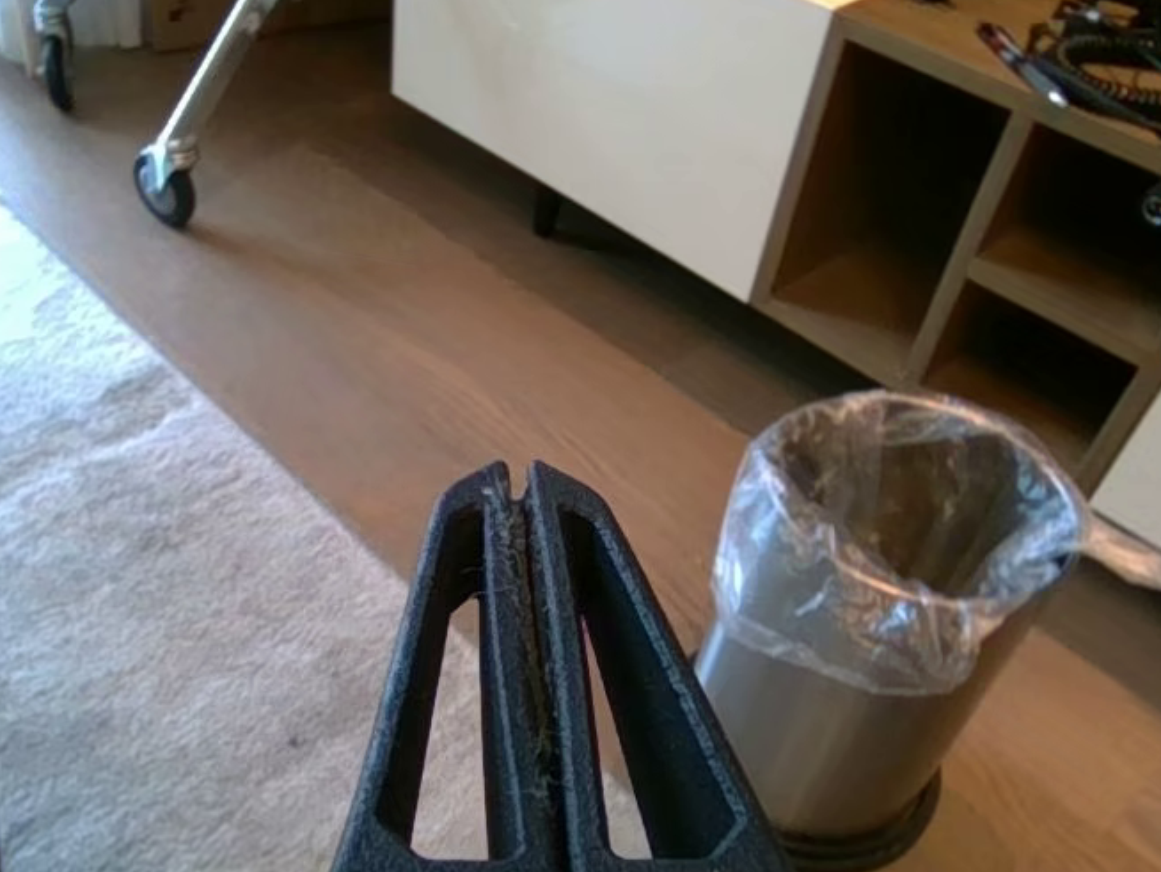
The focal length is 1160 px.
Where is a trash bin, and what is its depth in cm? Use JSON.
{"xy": [879, 620], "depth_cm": 67.0}
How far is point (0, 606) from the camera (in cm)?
104.2
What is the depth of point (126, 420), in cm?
121.7
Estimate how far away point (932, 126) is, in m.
1.155
